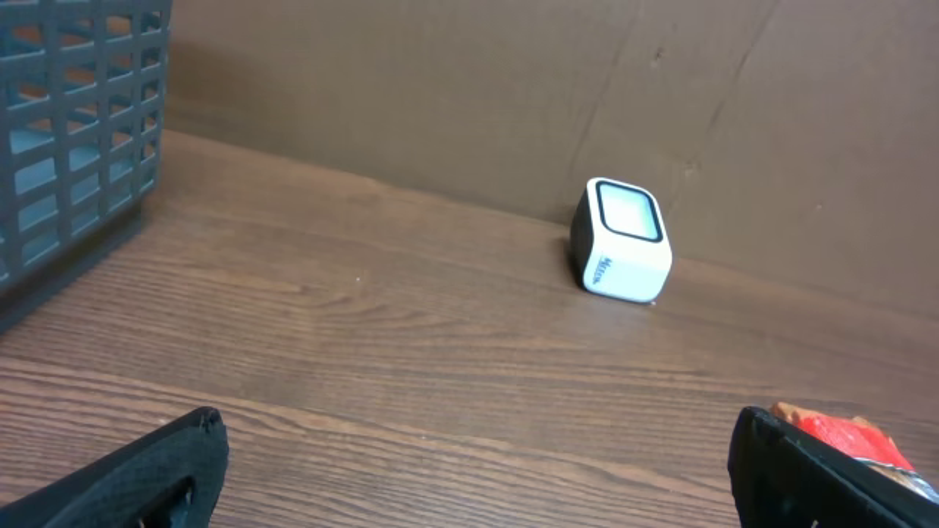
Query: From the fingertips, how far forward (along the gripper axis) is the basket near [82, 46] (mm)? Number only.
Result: 216
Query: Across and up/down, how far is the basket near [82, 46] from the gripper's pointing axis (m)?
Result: left 0.214, up 0.066
